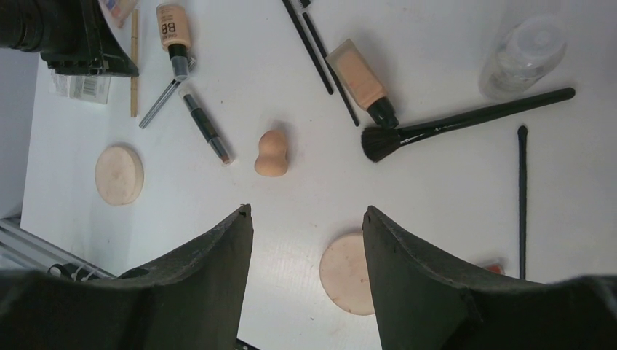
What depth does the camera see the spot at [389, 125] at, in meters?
0.310 m.
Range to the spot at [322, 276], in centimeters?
35.3 cm.
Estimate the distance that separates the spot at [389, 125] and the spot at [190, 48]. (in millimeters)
294 mm.
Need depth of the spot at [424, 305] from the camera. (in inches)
2.8 in.
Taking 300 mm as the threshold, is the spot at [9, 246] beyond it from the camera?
Yes.
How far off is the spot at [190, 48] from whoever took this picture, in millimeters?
425 mm.
